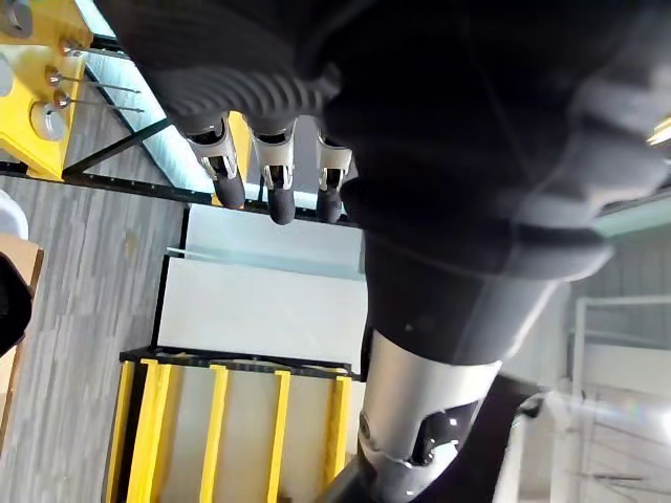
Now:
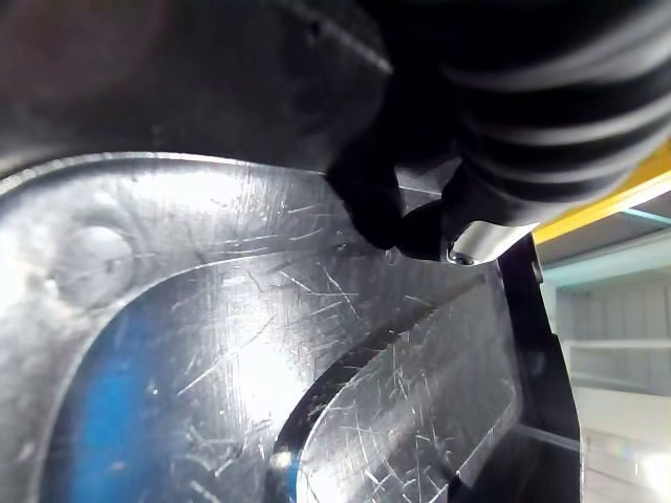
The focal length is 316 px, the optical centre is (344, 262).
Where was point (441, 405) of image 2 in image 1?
out of view
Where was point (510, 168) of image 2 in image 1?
moved
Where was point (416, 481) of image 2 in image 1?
out of view
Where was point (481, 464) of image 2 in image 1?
out of view
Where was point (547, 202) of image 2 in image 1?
moved
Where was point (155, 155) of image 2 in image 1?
out of view
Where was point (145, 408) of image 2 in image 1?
out of view
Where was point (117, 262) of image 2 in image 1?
out of view
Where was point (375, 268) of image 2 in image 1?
out of view
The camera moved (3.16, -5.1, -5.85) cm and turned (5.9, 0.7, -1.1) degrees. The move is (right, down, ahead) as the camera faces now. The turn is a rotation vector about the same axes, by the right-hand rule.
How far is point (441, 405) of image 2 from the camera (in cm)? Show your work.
Same point in image 1: out of view, so can't triangulate
Estimated depth ~ 12.7 cm
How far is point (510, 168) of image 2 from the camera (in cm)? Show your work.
Same point in image 1: it moved, so can't triangulate
Estimated depth ~ 7.0 cm
